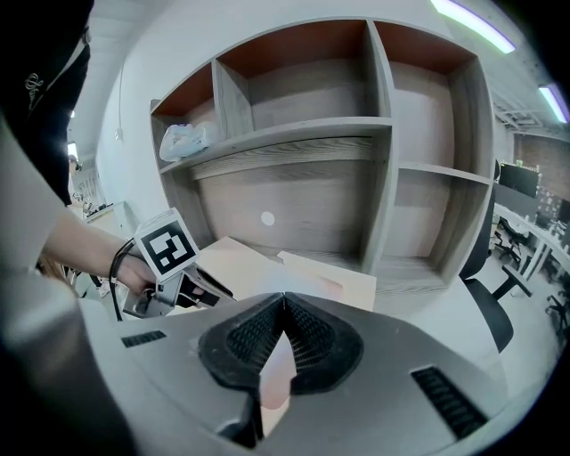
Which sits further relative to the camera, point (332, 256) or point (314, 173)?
point (332, 256)

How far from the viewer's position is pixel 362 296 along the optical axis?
0.205m

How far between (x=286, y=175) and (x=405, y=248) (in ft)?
1.399

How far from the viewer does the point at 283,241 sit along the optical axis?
467 millimetres

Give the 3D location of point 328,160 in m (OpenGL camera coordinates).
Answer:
(0.110, 0.167, -0.307)

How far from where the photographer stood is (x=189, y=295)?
160 millimetres

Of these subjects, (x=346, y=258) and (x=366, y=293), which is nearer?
(x=366, y=293)

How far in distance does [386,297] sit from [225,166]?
1.871 feet

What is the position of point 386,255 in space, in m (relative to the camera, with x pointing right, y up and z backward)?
(0.328, -0.089, -0.362)

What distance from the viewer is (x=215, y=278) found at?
347 mm

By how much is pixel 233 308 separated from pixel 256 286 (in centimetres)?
28.4

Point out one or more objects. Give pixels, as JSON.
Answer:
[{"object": "sheet", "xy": [274, 378]}]

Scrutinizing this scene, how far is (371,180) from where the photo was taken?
27.6cm

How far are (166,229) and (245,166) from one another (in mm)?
302

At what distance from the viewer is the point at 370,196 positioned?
297 mm

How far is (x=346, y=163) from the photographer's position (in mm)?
295

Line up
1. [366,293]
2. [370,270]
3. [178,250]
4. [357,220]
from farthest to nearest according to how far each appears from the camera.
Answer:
[357,220] > [370,270] > [366,293] > [178,250]

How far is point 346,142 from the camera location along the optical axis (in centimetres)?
26.1
